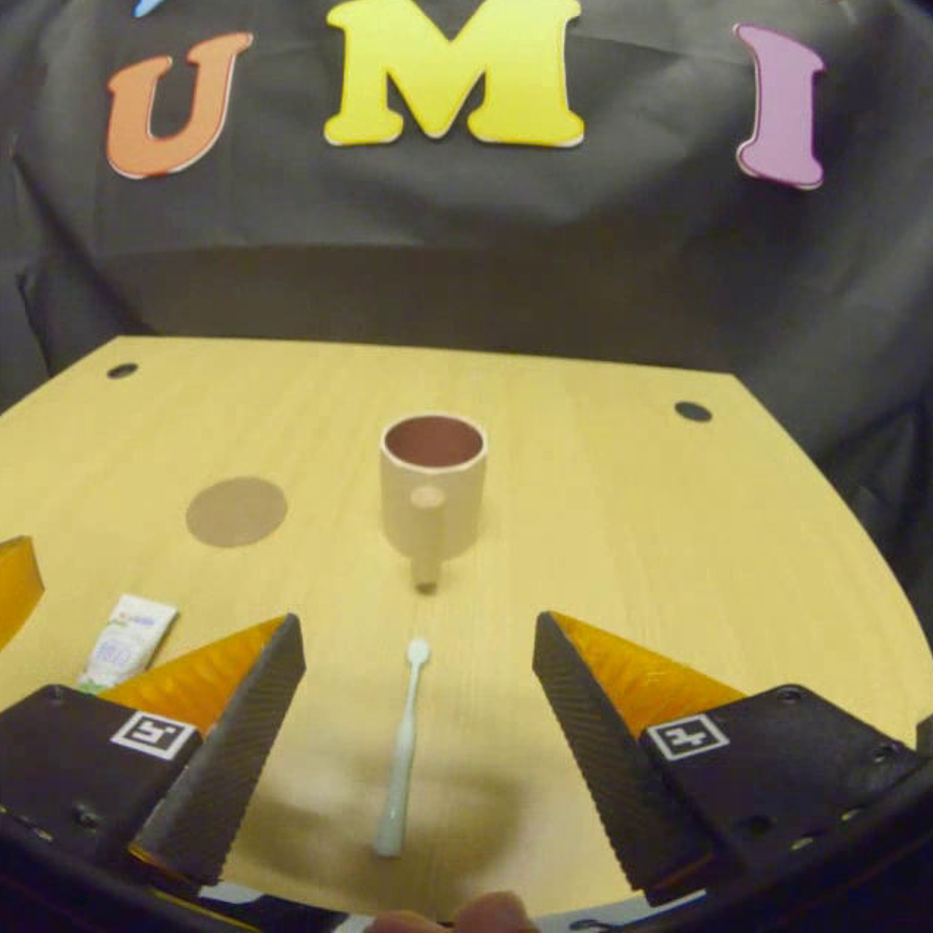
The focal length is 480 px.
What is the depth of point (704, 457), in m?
0.468
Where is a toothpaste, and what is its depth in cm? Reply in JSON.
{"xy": [140, 619], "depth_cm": 28.4}
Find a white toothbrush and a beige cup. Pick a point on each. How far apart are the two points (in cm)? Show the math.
White toothbrush: at (401, 773), depth ≈ 21.1 cm
Beige cup: at (434, 445), depth ≈ 36.8 cm
Offset across the image ≈ 20.9 cm
Depth offset = 36.8 - 21.1 = 15.7 cm
Total distance = √(offset across the image² + depth offset²) = √(20.9² + 15.7²) = 26.1 cm
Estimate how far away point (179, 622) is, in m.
0.303
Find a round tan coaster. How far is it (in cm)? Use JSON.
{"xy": [238, 509], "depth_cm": 41.6}
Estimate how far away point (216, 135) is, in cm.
52.4
